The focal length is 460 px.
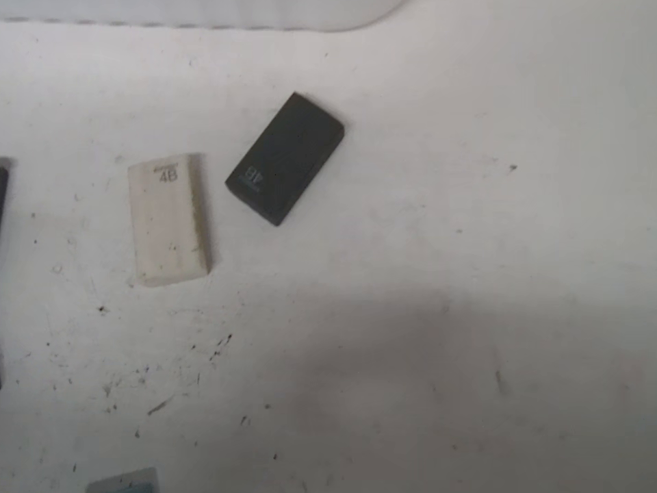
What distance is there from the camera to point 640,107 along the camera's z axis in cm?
19.3

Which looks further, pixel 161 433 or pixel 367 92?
pixel 367 92

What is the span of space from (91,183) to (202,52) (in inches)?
2.81

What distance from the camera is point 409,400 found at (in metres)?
0.161

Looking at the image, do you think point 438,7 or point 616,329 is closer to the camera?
point 616,329

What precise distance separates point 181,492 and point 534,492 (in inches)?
4.75

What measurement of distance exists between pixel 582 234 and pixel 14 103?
0.240m

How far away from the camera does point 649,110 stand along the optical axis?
0.192 m

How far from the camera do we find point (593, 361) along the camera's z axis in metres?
0.165

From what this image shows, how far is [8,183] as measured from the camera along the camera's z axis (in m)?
0.190

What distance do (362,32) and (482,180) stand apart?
0.078 m

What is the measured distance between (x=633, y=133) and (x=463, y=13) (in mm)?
80

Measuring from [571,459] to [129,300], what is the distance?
0.167 m

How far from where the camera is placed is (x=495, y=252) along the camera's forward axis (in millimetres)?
177

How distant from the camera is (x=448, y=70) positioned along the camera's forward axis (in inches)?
7.86

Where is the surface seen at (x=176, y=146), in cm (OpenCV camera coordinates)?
(-6.4, -3.8, 19.3)

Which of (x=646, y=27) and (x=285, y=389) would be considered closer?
(x=285, y=389)

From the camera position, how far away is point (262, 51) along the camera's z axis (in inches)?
8.08

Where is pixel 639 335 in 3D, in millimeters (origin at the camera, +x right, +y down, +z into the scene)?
(108, 30, 167)

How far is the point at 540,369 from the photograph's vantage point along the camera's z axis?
16.4 centimetres

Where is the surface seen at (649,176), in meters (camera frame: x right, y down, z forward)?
(0.119, -0.023, 0.184)
